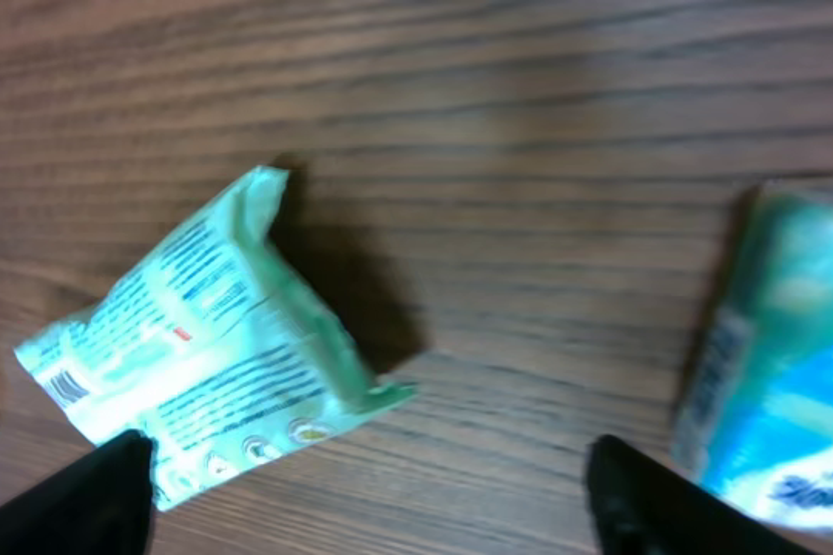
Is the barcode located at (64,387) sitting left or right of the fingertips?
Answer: Left
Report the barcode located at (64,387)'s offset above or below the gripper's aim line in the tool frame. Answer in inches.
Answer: Down by 1.2 inches
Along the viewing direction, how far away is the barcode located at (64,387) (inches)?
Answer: Around 6.4 inches
